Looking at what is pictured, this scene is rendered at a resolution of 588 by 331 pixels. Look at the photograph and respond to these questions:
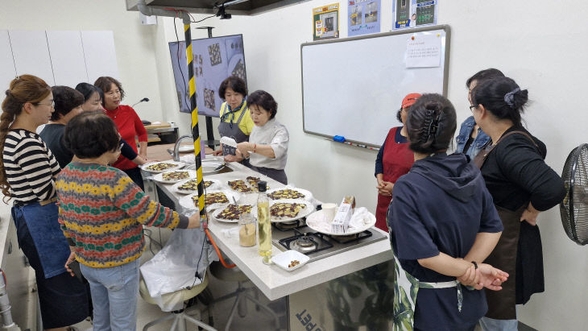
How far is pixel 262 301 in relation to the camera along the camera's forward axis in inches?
72.9

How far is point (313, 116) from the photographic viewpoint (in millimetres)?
3457

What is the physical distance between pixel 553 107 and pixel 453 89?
22.1 inches

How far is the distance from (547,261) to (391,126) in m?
1.25

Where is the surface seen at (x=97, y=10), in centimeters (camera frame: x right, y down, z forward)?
(-286, -227, 539)

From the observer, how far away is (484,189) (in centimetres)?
118

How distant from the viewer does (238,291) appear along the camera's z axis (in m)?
2.21

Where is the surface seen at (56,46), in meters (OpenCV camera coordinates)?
(-3.08, -1.55, 4.81)

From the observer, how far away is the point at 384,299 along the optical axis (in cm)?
160

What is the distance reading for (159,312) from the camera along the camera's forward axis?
8.27ft

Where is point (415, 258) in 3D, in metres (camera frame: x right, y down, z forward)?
(0.37, 0.28, 1.12)

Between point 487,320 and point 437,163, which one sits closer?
point 437,163

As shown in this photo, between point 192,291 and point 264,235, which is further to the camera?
point 192,291

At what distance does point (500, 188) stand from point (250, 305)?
1.41m

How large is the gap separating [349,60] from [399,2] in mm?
604

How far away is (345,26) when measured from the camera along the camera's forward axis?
9.57ft

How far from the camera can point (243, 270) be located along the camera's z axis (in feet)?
4.62

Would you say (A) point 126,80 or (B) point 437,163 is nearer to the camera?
(B) point 437,163

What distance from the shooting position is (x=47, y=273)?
1.89m

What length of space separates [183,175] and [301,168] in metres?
1.56

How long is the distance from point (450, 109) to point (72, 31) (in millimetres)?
5278

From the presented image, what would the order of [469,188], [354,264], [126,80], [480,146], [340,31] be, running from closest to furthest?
[469,188] → [354,264] → [480,146] → [340,31] → [126,80]

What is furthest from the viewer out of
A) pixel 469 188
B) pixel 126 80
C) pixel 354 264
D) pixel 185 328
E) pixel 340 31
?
pixel 126 80
